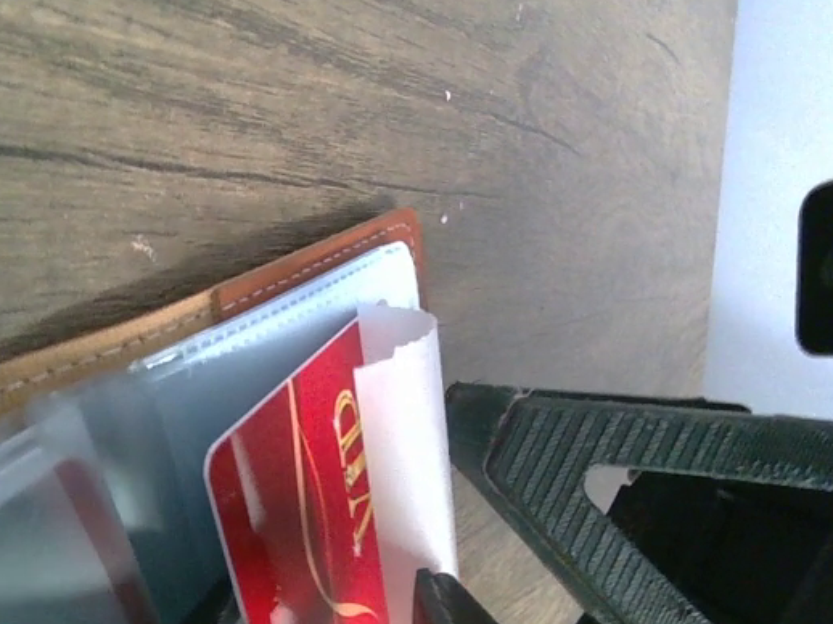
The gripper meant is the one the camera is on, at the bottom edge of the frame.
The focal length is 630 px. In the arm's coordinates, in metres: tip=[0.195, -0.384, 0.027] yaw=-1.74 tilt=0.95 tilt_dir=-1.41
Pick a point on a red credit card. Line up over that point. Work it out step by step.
Red credit card: at (303, 555)
Spot straight below the gripper: (323, 607)
Error right in the image ≈ -0.004 m
Error up in the image ≈ 0.010 m
Image right, in the arm's axes = (cos(yaw), sin(yaw)) = (cos(-1.74), sin(-1.74)) = (-0.168, -0.986)
Image up, in the arm's axes = (-sin(yaw), cos(yaw)) = (0.986, -0.168)
Move = error right * image right + error up * image up = -0.004 * (-0.168, -0.986) + 0.010 * (0.986, -0.168) = (0.011, 0.002) m
Target = tip + move = (0.195, -0.384) + (0.011, 0.002) = (0.206, -0.382) m
Distance to move = sqrt(0.011^2 + 0.002^2) = 0.011 m
Lined up already (within 0.02 m)? 0.011 < 0.02, so yes
